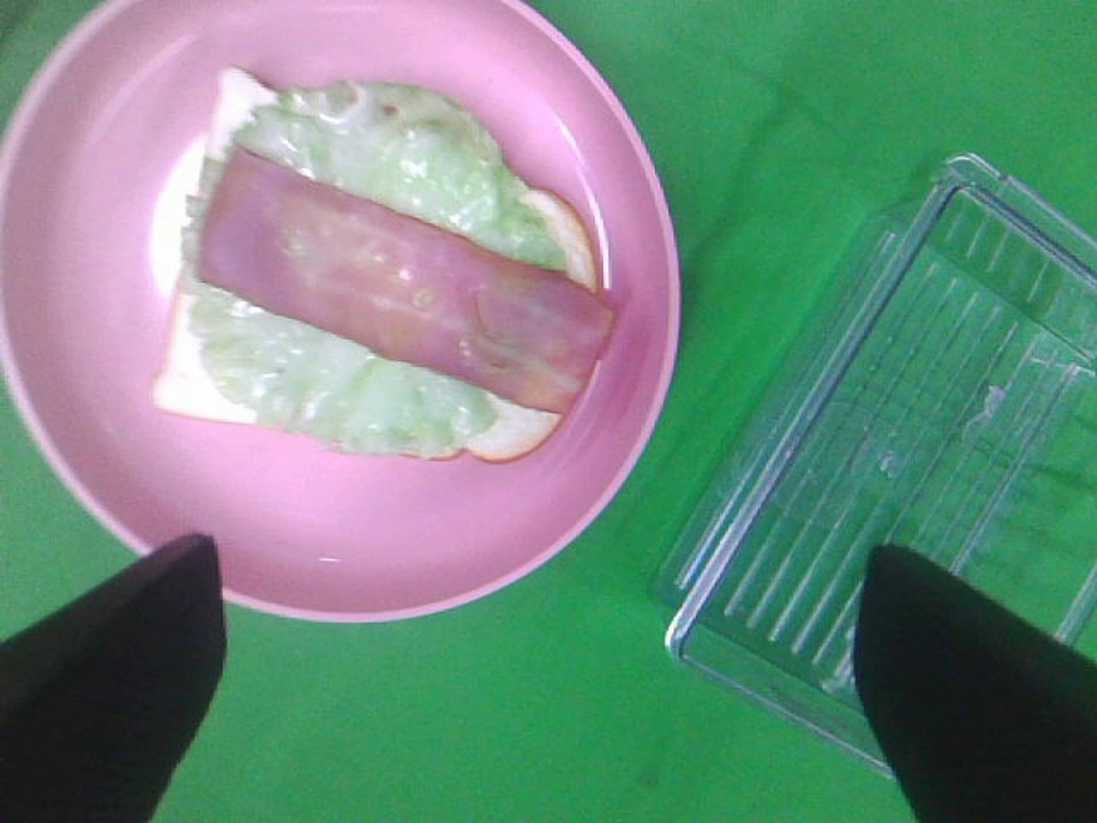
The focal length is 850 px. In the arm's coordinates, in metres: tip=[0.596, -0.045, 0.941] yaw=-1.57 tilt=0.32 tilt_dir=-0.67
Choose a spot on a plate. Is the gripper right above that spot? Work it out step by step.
Plate: at (329, 535)
Going straight down, the gripper lands at: (437, 420)
Offset right in the picture ≈ -0.034 m
Offset up in the picture ≈ -0.042 m
Picture right, in the arm's axes = (cos(yaw), sin(yaw)) = (cos(-1.57), sin(-1.57)) = (0.001, -1.000)
Picture up, in the arm's axes = (-sin(yaw), cos(yaw)) = (1.000, 0.001)
Move = offset right · picture right + offset up · picture up = -0.034 · (0.001, -1.000) + (-0.042) · (1.000, 0.001) = (-0.042, 0.034) m
Target = tip + move = (0.596, -0.045) + (-0.042, 0.034) = (0.554, -0.011) m
Length of the move = √((-0.042)² + 0.034²) = 0.054 m
Lined up (within 0.02 m)? 0.054 ≥ 0.02, so no
